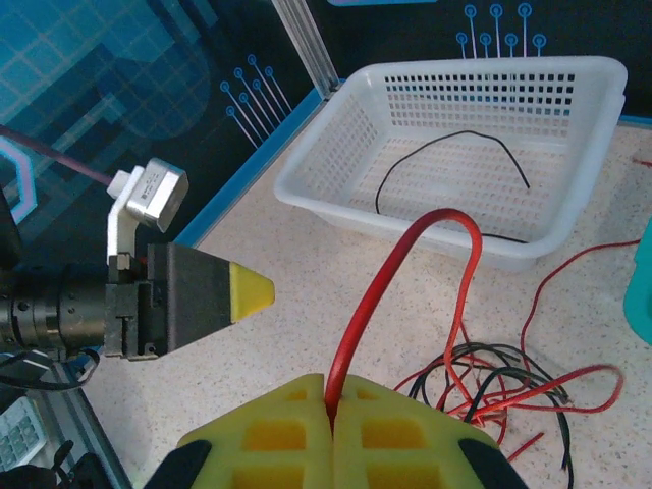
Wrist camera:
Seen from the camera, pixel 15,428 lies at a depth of 589 millimeters.
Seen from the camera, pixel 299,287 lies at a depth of 547 millimeters.
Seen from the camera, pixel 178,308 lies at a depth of 213 millimeters.
